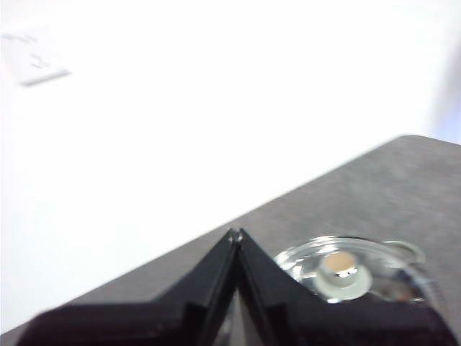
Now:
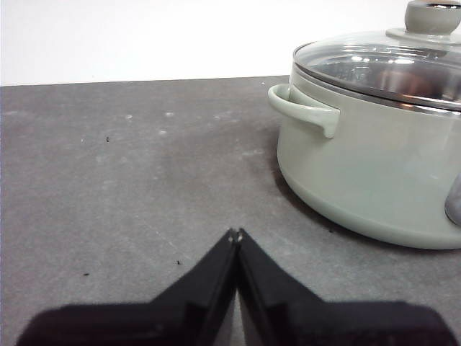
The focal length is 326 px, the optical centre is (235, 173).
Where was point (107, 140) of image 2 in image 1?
out of view
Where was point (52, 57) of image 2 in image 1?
[45, 285]
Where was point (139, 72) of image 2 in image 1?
[120, 261]
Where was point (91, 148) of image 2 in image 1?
out of view
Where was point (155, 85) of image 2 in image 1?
[139, 271]
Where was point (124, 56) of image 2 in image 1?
[105, 255]
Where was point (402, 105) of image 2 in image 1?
out of view
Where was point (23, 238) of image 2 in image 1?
out of view
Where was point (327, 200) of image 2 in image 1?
out of view
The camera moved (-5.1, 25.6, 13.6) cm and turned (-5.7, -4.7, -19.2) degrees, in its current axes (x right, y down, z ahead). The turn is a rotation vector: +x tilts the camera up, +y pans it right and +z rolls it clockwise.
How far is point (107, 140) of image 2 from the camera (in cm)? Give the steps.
Match in image 1: out of view, so can't triangulate
Depth by eye ~ 45.9 cm
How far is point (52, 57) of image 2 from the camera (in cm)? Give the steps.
Match in image 1: (45, 285)
Lens distortion: small
With the camera's turn undone = (45, 285) rotated by (5.7, 4.7, 19.2) degrees = (63, 187)
Shift in y = 187 - 57 = 130 px
Pixels from centre = 187 - 173 = 14 px
Depth = (focal length * move down - pixels from centre * move ahead) / shift = (326 * 25.6 - 14 * 13.6) / 130 = (8345.6 - 190.4) / 130 = 8155.2 / 130 = 62.7 cm
